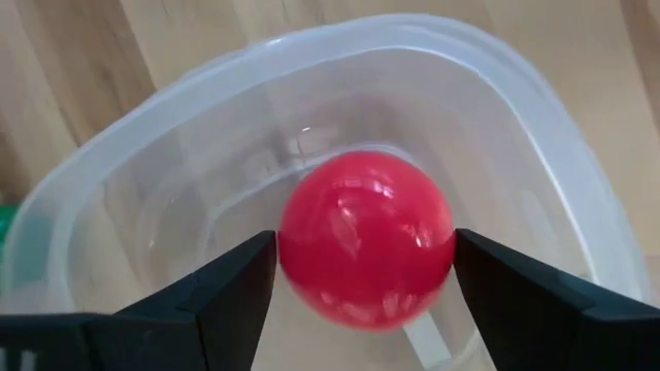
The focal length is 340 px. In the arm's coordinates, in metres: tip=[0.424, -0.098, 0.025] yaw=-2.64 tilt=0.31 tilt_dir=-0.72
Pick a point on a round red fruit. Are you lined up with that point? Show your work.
Round red fruit: at (367, 242)
Where the gripper would land: (367, 244)
Gap right in the image ~ 0.001 m
Gap up in the image ~ 0.005 m
Image right, in the arm's axes = (cos(yaw), sin(yaw)) = (cos(-2.64), sin(-2.64)) = (-0.877, -0.481)
Image up, in the arm's axes = (-sin(yaw), cos(yaw)) = (0.481, -0.877)
Move = gap right * image right + gap up * image up = 0.001 * (-0.877, -0.481) + 0.005 * (0.481, -0.877) = (0.002, -0.005) m
New position = tip + move = (0.424, -0.098) + (0.002, -0.005) = (0.426, -0.103) m
Distance to move = sqrt(0.002**2 + (-0.005)**2) = 0.005 m
Lined up (within 0.02 m)? 0.005 < 0.02, so yes
